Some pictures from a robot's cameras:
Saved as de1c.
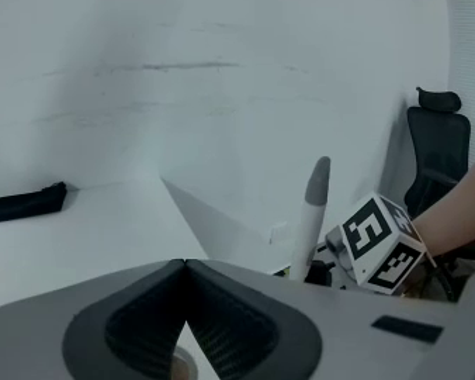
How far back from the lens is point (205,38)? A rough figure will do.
491 mm
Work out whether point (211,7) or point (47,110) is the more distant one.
Point (211,7)
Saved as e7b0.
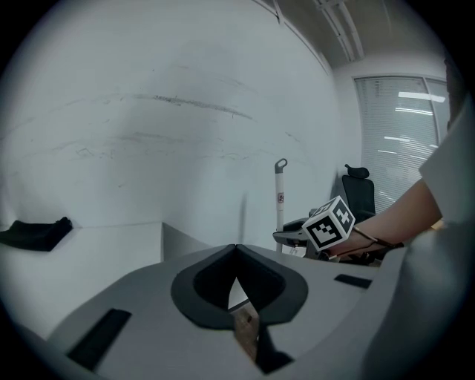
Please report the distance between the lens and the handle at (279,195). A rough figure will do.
289 mm
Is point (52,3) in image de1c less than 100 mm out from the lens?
No
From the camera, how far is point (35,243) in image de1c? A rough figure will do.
289 mm
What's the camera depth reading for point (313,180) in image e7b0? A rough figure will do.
685 mm
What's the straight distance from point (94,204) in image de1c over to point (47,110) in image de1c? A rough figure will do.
268 mm
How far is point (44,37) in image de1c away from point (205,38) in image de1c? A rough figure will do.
424 mm
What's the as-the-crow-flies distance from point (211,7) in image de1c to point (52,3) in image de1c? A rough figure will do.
419 mm
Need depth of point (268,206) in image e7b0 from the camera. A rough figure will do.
464 mm
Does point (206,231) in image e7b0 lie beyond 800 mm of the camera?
No
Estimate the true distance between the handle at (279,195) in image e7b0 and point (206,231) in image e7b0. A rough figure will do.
243 mm
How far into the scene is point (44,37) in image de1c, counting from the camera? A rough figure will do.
275 mm
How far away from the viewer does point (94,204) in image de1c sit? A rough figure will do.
433 mm
